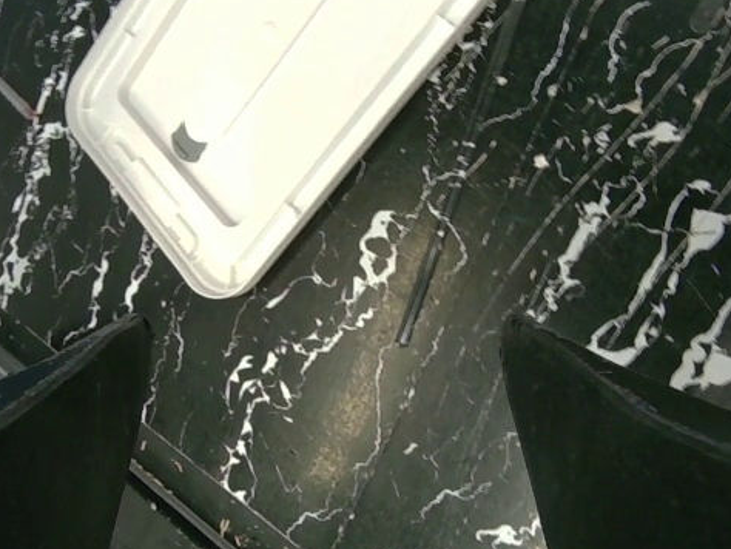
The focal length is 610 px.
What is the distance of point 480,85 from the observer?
0.322 meters

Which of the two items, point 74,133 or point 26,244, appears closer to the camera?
point 74,133

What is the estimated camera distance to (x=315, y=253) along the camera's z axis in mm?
360

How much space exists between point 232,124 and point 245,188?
0.045 m

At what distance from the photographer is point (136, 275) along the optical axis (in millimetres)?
417

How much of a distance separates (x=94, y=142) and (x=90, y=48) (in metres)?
0.086

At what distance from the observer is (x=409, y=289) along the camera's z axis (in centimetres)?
33.5

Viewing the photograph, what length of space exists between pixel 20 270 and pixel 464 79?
0.375m

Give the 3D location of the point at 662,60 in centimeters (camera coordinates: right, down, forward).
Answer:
(14.0, -10.1, 28.7)

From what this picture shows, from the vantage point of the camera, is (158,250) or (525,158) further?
(158,250)

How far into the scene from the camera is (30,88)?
0.472 metres

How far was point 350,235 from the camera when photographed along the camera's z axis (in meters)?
0.351

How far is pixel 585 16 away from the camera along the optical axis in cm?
30.1

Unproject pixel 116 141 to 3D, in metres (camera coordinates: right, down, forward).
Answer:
(-0.176, -0.094, 0.415)

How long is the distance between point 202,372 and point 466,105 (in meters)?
0.233

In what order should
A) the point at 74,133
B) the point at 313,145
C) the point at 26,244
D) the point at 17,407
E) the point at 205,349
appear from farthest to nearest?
the point at 26,244 → the point at 74,133 → the point at 205,349 → the point at 313,145 → the point at 17,407

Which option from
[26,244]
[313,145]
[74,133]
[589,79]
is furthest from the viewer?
[26,244]

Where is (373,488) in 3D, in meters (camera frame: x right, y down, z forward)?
(0.004, 0.119, 0.341)

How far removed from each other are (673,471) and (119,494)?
0.342 feet

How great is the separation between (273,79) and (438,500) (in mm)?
264

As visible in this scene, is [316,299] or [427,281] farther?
[316,299]

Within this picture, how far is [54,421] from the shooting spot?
95 millimetres

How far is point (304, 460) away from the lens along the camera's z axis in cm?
35.9
